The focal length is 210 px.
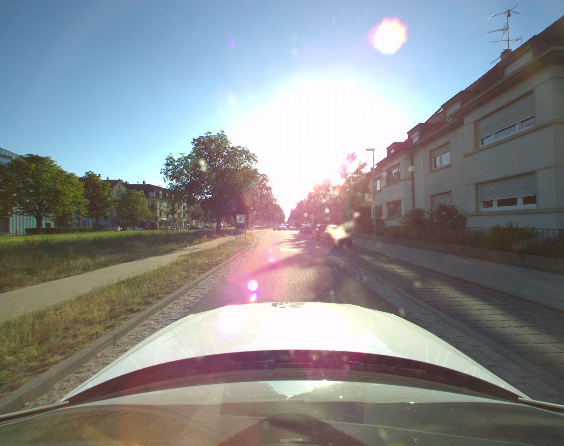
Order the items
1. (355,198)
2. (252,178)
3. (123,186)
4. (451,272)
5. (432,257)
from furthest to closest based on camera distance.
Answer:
(123,186) > (355,198) > (252,178) > (432,257) > (451,272)

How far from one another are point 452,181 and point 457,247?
5951mm

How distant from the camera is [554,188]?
7.35 meters

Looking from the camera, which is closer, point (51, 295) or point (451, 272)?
point (51, 295)

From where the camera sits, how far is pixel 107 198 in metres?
36.6

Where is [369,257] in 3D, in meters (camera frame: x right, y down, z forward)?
(3.75, 1.58, 9.44)

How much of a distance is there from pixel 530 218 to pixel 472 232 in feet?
6.78

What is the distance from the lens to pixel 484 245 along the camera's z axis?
24.5ft

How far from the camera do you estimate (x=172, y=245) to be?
1327 cm

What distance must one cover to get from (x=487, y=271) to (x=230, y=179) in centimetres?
2088

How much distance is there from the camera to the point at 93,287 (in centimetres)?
532

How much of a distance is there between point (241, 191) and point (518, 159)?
2204 cm

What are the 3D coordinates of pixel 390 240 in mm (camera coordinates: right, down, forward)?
(7111, 1243, 14365)

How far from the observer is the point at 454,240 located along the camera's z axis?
34.5 feet

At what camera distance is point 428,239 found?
36.5 ft

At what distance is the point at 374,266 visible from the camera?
7518mm

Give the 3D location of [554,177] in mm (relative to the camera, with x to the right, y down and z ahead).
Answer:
(9348, -1527, 7337)

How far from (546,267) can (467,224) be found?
578 cm

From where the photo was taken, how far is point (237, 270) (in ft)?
23.7

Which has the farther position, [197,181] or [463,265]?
[197,181]

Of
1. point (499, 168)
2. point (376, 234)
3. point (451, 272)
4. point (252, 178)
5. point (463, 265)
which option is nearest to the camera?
point (451, 272)

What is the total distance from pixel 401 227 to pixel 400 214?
319 cm

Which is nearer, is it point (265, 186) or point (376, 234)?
point (376, 234)
